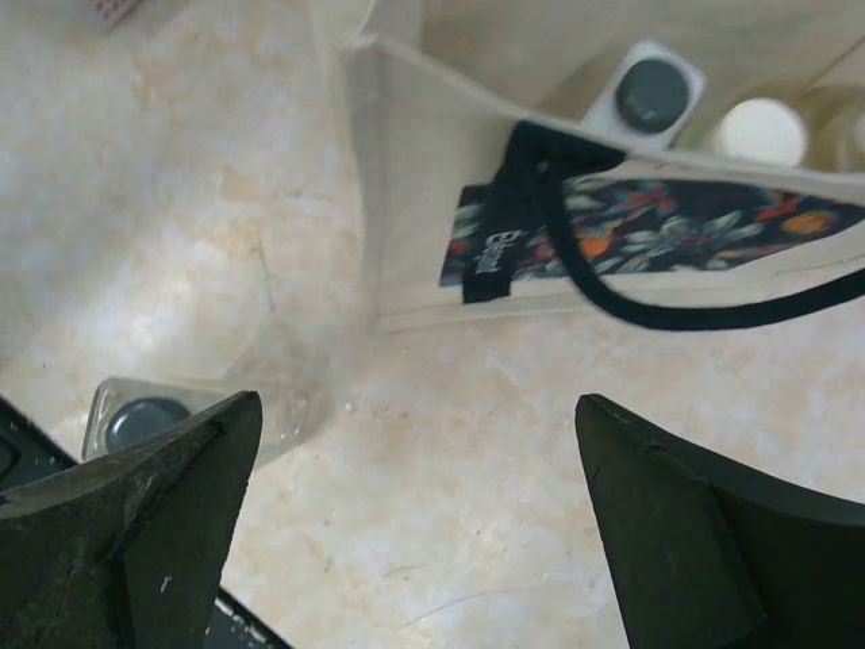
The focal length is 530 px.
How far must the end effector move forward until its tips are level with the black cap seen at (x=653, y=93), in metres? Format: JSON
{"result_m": 0.177}
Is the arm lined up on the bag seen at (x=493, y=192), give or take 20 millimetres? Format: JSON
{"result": false}
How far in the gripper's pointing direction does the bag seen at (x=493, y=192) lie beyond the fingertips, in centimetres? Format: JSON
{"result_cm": 12.6}
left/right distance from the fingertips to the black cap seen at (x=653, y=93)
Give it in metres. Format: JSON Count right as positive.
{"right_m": 0.114}
